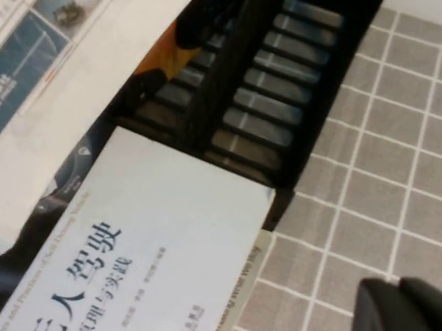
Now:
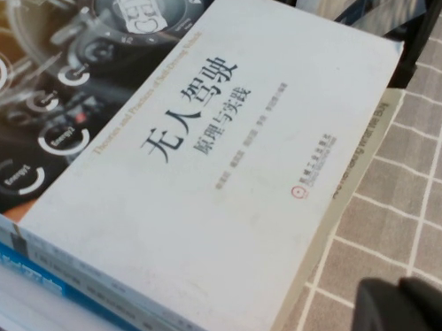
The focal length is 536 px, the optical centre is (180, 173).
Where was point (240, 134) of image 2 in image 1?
[119, 314]
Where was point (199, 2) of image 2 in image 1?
[88, 153]
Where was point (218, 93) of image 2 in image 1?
[101, 266]
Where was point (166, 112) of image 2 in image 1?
[52, 297]
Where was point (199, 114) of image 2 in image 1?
[83, 295]
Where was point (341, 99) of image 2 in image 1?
[215, 261]
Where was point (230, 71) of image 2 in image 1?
[114, 237]
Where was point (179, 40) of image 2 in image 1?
[67, 204]
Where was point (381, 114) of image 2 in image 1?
[257, 260]
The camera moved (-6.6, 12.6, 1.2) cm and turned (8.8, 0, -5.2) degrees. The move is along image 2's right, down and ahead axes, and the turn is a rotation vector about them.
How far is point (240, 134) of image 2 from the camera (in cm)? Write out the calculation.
Same point in image 1: (119, 314)
Lens distortion: small
With the camera's turn undone = (119, 314) rotated by (-8.8, 0, 5.2) degrees = (99, 400)
Shift in y = 400 - 134 = 266 px
Pixels from centre = 400 - 173 = 227 px
Depth = (focal length * move down - pixels from centre * move ahead) / shift = (536 * 12.6 - 227 * 1.2) / 266 = (6753.6 - 272.4) / 266 = 6481.2 / 266 = 24.4 cm
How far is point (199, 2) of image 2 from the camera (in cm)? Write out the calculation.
Same point in image 1: (88, 153)
Lens distortion: small
With the camera's turn undone = (88, 153) rotated by (-8.8, 0, 5.2) degrees = (86, 227)
Shift in y = 227 - 2 = 225 px
Pixels from centre = 227 - 173 = 54 px
Depth = (focal length * move down - pixels from centre * move ahead) / shift = (536 * 12.6 - 54 * 1.2) / 225 = (6753.6 - 64.8) / 225 = 6688.8 / 225 = 29.7 cm
